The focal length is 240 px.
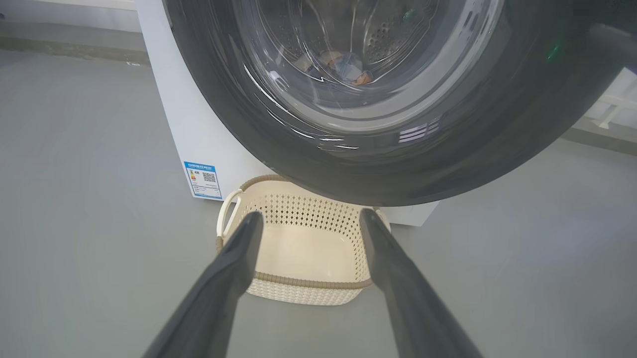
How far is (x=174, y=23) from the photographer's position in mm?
292

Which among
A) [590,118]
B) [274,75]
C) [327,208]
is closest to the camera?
[274,75]

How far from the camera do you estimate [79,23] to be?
3.054ft

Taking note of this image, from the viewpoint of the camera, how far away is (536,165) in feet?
3.058

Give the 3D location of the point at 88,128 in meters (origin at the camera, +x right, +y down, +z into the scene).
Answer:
(-0.664, -0.134, 0.674)

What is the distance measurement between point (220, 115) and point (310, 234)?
12.70 inches

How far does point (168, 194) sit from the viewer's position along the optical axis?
58.5 cm

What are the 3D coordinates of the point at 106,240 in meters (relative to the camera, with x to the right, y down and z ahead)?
(-0.433, 0.134, 0.481)

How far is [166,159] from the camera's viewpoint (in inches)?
25.90

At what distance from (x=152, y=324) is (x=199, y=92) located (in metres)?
0.388

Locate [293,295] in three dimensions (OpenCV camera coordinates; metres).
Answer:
(-0.041, 0.191, 0.387)

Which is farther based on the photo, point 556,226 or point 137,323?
point 556,226

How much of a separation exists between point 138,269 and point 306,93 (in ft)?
1.476

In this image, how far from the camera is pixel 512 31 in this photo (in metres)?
0.274

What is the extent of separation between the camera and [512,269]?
563 mm

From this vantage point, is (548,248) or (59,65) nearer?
(548,248)

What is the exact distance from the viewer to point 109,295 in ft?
1.353

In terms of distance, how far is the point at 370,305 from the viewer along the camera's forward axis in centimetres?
46.2

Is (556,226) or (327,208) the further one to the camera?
(556,226)

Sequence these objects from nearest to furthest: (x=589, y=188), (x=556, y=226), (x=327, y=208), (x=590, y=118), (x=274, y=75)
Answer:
(x=274, y=75) → (x=327, y=208) → (x=556, y=226) → (x=589, y=188) → (x=590, y=118)

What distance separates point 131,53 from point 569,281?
1.516 m

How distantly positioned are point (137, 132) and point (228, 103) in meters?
0.521

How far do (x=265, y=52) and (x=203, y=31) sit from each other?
0.288ft
